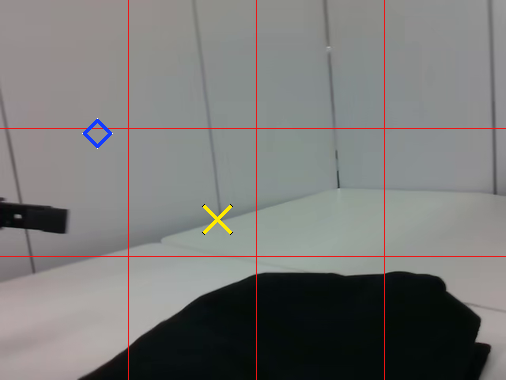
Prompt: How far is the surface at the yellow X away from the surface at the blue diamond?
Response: About 32.5 cm apart.

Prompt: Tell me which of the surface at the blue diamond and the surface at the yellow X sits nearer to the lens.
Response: Going with the surface at the blue diamond.

